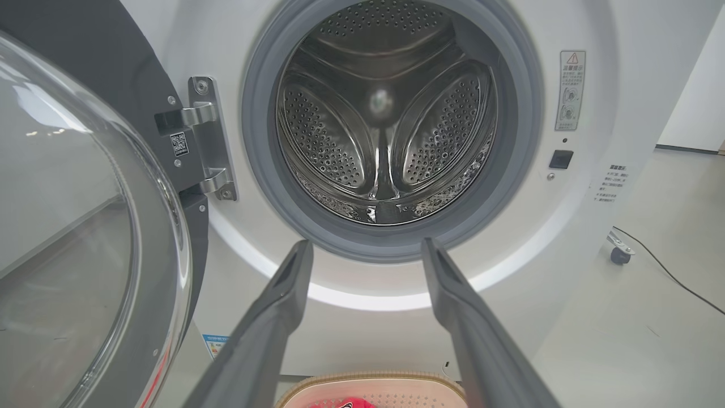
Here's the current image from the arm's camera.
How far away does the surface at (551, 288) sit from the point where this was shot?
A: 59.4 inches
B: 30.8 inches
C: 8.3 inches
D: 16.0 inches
D
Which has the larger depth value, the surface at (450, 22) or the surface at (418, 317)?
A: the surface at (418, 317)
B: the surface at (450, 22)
A
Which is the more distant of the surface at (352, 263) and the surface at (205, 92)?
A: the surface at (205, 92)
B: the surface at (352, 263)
B
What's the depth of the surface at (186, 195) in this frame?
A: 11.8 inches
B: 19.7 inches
A
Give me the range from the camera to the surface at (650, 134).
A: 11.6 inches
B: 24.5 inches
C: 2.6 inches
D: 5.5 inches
A
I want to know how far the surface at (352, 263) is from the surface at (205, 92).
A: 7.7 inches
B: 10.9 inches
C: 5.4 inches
B
